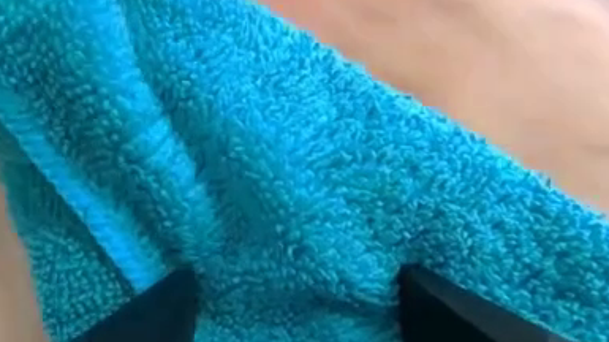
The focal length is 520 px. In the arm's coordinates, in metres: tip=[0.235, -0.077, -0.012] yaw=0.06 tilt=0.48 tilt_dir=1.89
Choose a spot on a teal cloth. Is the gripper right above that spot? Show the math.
Teal cloth: pixel (201, 148)
Going straight down, the gripper lands at: (296, 290)
Gap right in the picture ≈ -0.020 m
Gap up in the picture ≈ 0.030 m
Picture right, in the arm's axes = (cos(yaw), sin(yaw)) = (cos(0.06), sin(0.06)) = (0.998, 0.060)
Picture up, in the arm's axes = (-sin(yaw), cos(yaw)) = (-0.060, 0.998)
Move = gap right × picture right + gap up × picture up = -0.020 × (0.998, 0.060) + 0.030 × (-0.060, 0.998) = (-0.022, 0.029) m
Goal = tip + move = (0.235, -0.077) + (-0.022, 0.029) = (0.213, -0.048) m
Distance to move = √((-0.022)² + 0.029²) = 0.036 m
Lined up (within 0.02 m)? 0.036 ≥ 0.02, so no
